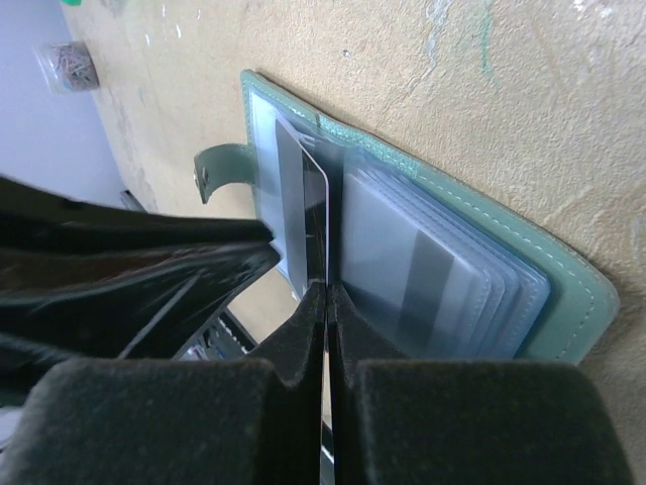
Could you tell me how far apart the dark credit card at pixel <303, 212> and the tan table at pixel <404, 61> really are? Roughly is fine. 69 millimetres
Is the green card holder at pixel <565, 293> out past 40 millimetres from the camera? Yes
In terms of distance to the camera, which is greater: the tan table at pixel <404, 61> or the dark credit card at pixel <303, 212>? The dark credit card
